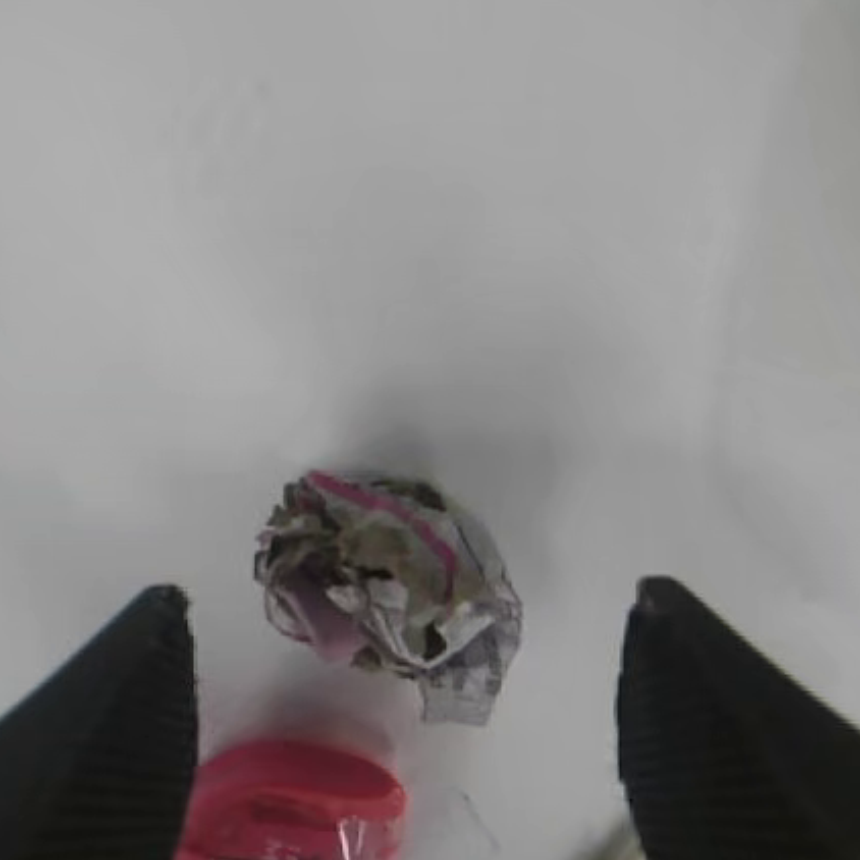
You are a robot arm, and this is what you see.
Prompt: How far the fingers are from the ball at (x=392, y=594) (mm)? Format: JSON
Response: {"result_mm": 34}

